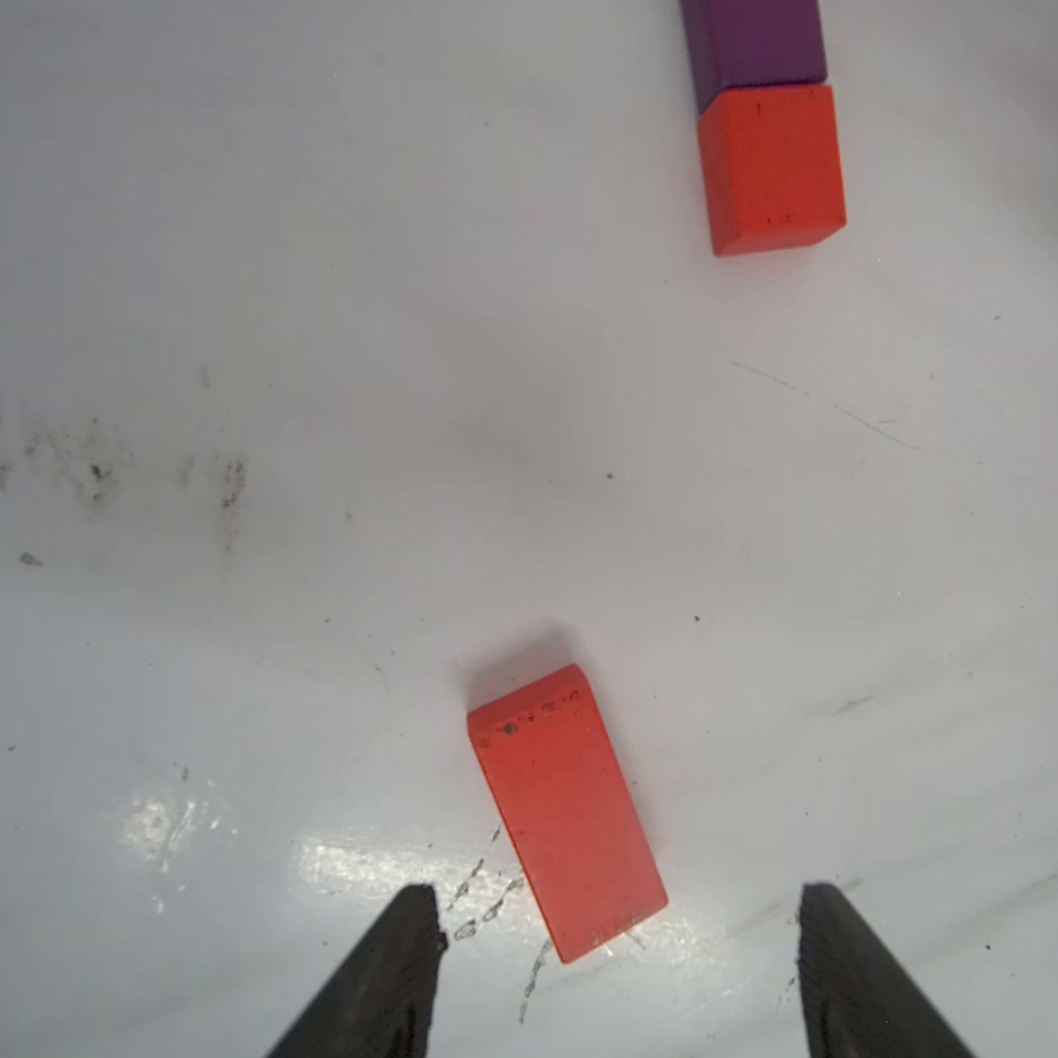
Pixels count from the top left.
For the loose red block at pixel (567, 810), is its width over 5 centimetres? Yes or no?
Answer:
no
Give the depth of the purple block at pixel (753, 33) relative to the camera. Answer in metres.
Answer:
approx. 0.149 metres
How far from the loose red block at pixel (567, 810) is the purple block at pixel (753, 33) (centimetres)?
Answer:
approx. 17.2 centimetres
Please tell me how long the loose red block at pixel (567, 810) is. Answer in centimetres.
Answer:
approx. 6.1 centimetres
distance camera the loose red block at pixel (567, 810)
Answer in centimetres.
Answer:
approx. 15.4 centimetres
